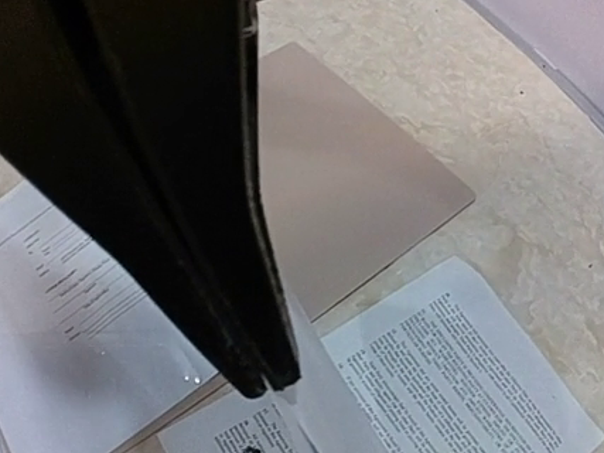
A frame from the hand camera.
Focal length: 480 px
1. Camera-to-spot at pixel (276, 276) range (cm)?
7.2
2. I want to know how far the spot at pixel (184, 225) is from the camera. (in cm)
6.3
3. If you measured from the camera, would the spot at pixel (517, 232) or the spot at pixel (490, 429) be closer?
spot at pixel (490, 429)
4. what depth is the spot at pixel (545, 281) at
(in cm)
39.4
